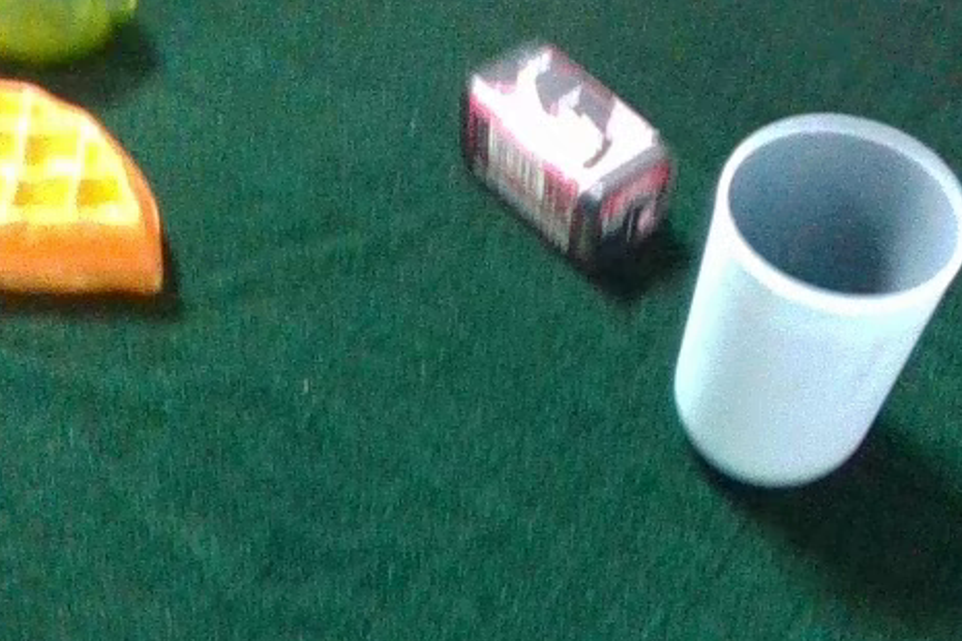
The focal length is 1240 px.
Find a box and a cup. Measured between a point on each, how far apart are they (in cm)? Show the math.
Box: pixel (578, 164), depth: about 45.5 cm
Cup: pixel (838, 228), depth: about 40.3 cm
Difference in the image plane: about 8.5 cm
Depth difference = 45.5 - 40.3 = 5.2 cm
Total distance = sqrt(difference in the image plane^2 + depth difference^2) = sqrt(8.5^2 + 5.2^2) = 10.0 cm
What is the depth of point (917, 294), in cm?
34.6
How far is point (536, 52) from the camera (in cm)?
48.8
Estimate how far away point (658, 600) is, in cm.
40.5
